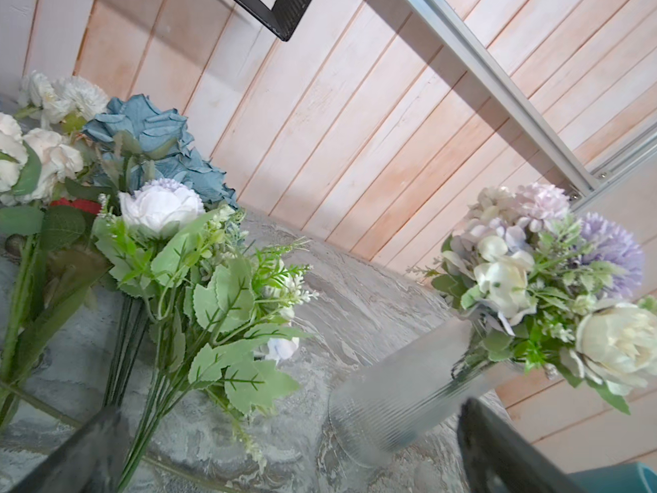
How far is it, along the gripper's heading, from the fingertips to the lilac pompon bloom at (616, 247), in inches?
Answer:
about 5.1 inches
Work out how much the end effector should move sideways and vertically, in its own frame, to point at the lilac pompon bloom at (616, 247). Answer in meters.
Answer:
0.218 meters to the right and 0.023 meters down
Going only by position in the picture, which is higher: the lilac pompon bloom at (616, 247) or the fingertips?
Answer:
the lilac pompon bloom at (616, 247)
